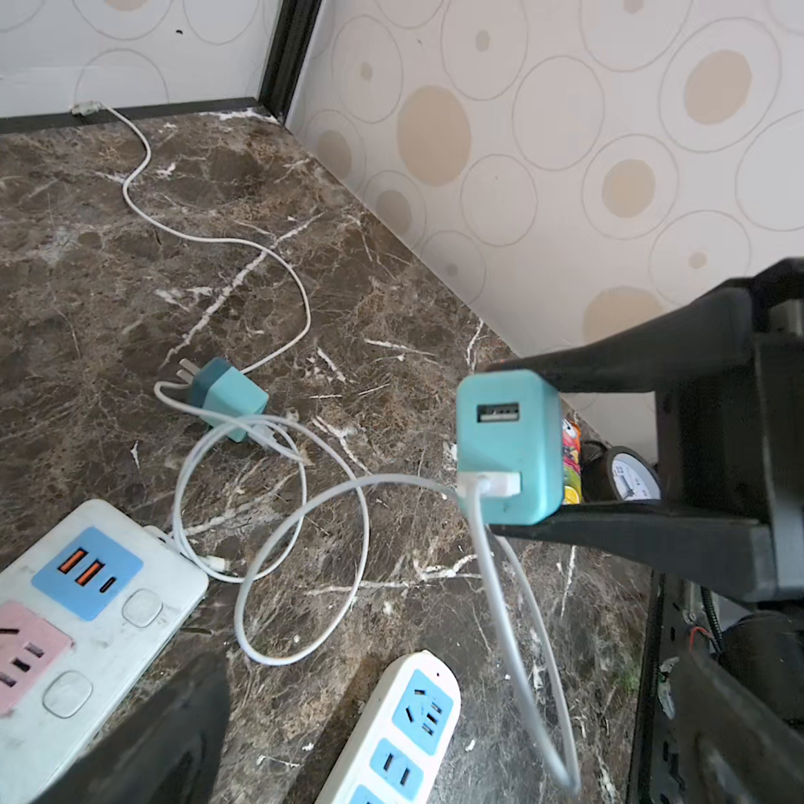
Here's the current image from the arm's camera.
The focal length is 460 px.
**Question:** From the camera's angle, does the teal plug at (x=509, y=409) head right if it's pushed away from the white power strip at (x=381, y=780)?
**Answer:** yes

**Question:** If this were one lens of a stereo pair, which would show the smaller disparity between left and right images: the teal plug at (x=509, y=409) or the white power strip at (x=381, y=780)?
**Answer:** the white power strip

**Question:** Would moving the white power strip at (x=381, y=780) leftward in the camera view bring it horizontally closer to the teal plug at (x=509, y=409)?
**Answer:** no

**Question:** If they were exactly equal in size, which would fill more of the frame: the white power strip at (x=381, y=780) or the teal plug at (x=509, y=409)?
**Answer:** the teal plug

